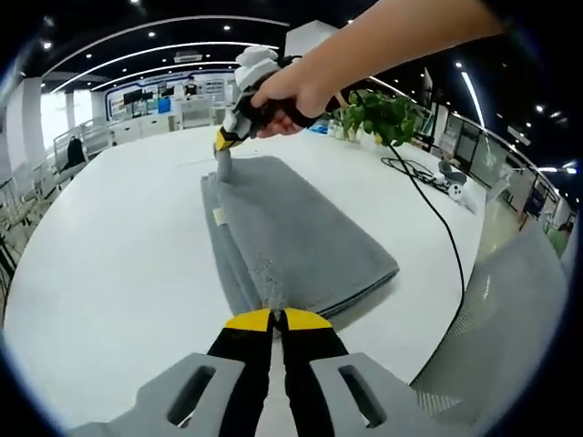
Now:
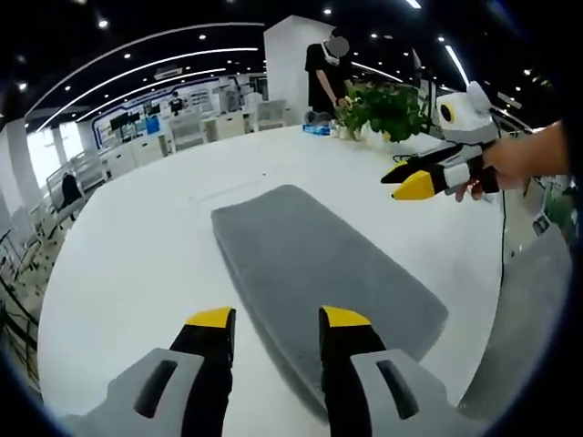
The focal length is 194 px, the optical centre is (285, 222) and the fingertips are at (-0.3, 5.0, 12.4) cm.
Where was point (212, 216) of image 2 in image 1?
[202, 180]
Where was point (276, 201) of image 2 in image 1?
[259, 167]
